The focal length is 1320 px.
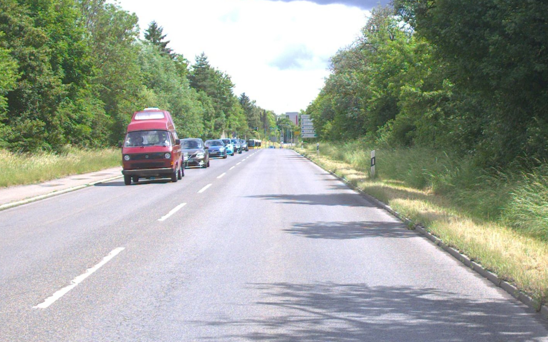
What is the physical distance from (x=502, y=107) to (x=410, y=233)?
63.0 ft

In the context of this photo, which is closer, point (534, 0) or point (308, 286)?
point (308, 286)

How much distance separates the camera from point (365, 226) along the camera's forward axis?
2235cm

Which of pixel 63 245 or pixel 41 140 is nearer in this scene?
pixel 63 245

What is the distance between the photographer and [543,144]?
97.4 ft

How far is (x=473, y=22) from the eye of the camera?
29785 millimetres

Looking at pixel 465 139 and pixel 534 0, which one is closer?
pixel 534 0

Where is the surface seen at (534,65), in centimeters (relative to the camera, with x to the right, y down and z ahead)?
(570, -228, 2878)

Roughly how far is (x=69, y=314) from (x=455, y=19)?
20812 millimetres

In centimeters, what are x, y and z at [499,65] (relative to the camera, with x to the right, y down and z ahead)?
(490, -226, 2856)

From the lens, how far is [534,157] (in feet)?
103

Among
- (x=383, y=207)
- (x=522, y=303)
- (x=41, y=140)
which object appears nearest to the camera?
(x=522, y=303)

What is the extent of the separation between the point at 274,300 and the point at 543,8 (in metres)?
17.9

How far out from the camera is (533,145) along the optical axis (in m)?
30.9

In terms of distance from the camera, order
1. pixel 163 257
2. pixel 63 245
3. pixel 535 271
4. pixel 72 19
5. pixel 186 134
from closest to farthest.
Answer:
1. pixel 535 271
2. pixel 163 257
3. pixel 63 245
4. pixel 186 134
5. pixel 72 19

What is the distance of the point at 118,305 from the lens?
11.8 metres

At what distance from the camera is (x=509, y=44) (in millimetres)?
29589

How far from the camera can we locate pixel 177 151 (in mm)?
44901

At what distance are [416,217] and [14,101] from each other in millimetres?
37669

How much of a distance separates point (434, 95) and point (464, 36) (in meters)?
13.7

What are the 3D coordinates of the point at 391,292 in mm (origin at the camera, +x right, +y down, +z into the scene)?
(1158, 1190, 12998)

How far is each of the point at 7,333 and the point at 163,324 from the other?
1298mm

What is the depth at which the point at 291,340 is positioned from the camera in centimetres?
990
